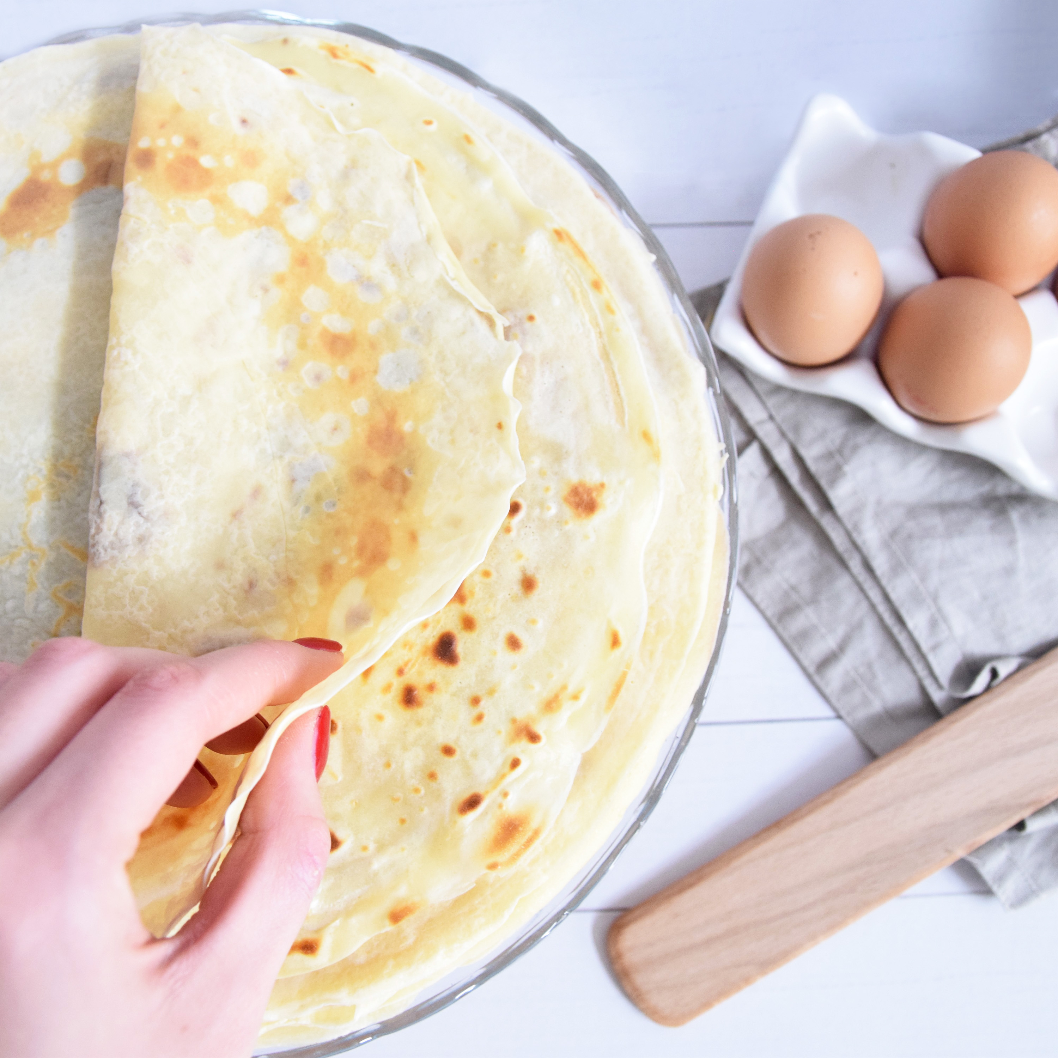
depth to the crepe at column 667, row 584 - 36.9 centimeters
the brown egg at column 954, row 349 camera range - 38.5 centimeters
the brown egg at column 954, row 349 aperture needed - 4.3 centimeters
